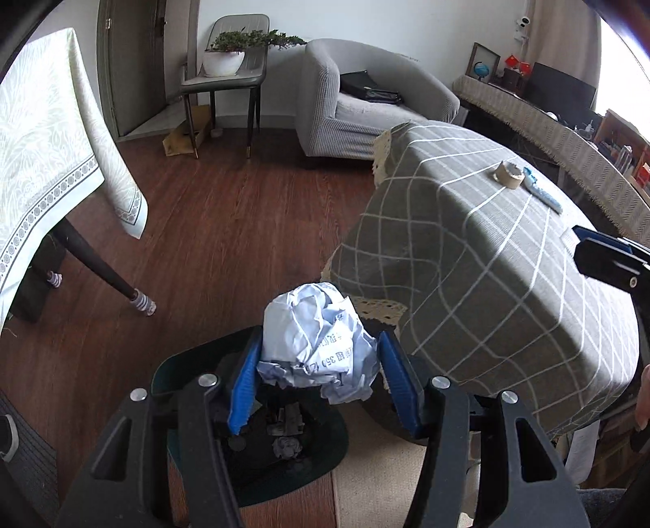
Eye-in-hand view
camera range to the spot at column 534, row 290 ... 12 centimeters
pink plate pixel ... Not found
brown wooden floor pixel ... column 228, row 228
